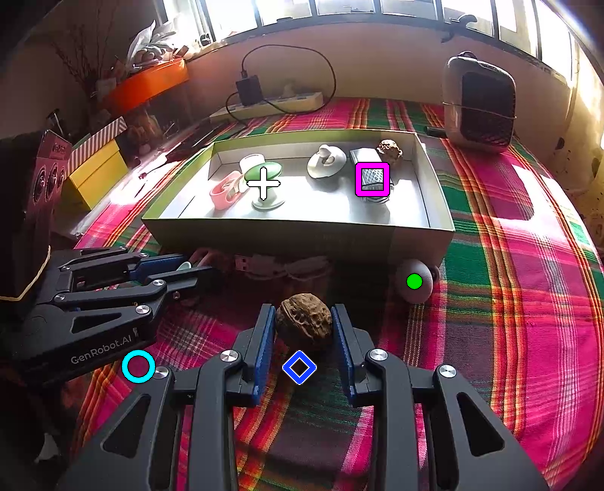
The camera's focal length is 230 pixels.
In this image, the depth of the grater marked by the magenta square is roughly 17cm.
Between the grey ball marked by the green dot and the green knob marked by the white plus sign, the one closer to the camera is the grey ball.
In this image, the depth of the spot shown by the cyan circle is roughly 12cm.
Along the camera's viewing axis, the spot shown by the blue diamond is 12cm out.
